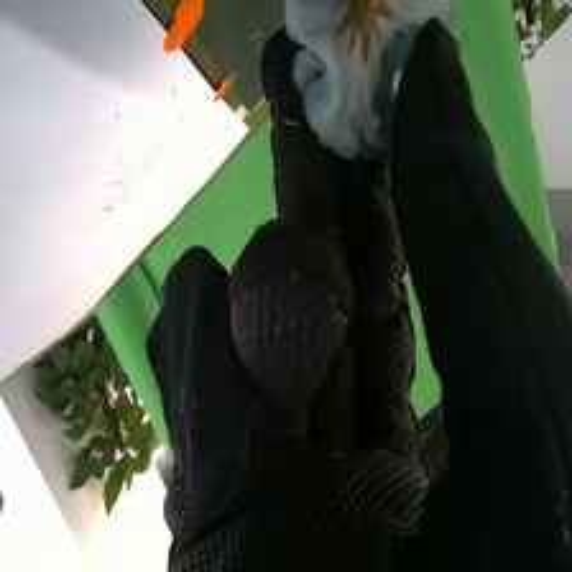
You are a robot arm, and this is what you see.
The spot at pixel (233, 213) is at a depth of 1.30m.
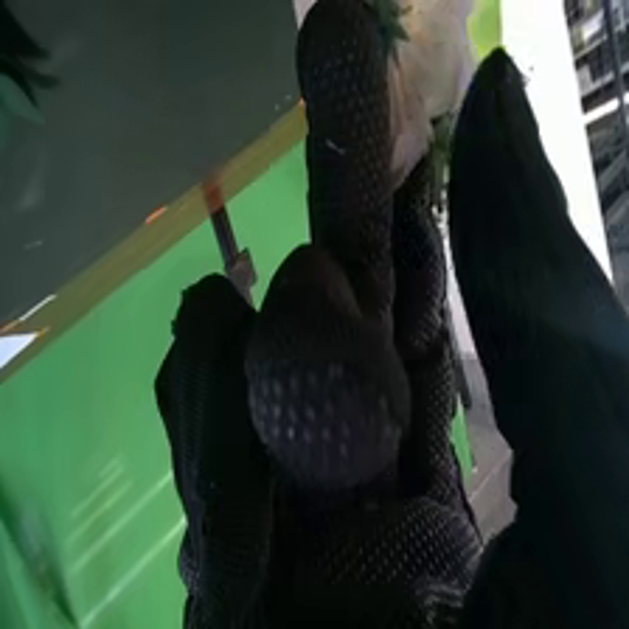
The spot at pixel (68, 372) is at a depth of 1.08m.
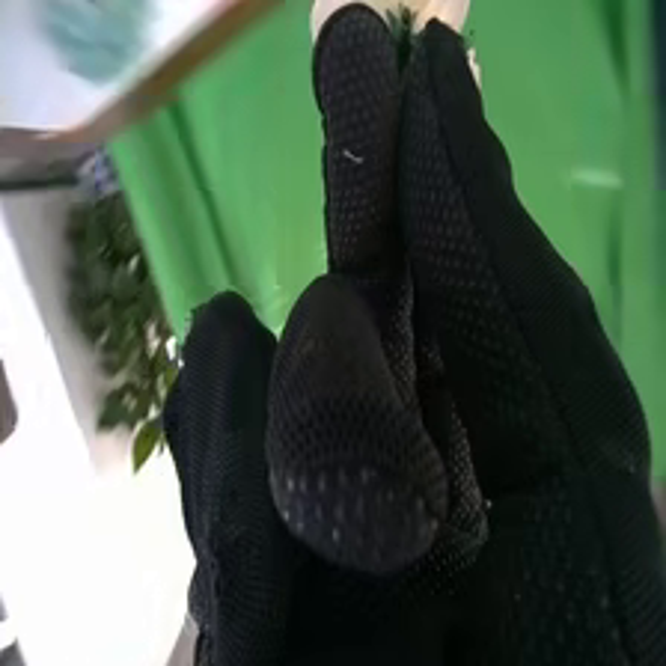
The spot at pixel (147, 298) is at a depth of 2.55m.
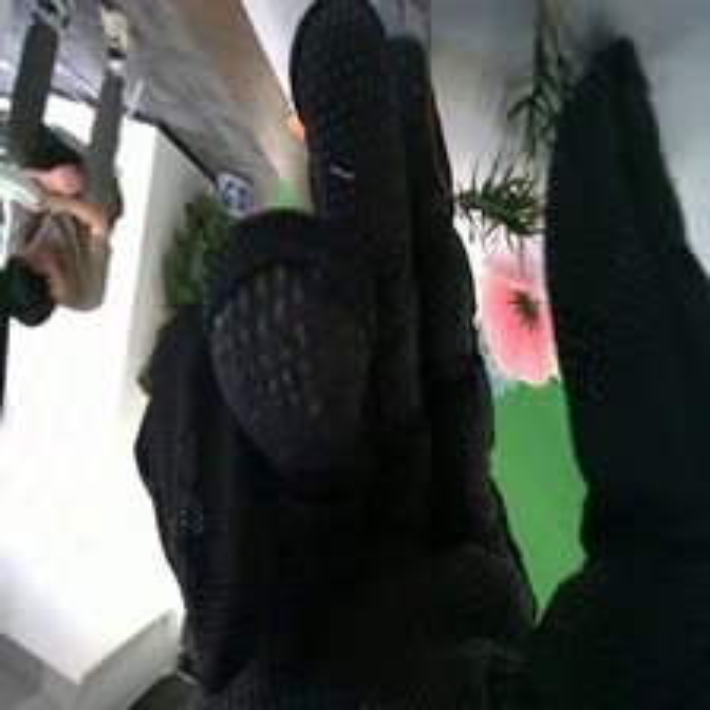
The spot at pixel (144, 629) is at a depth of 2.93m.
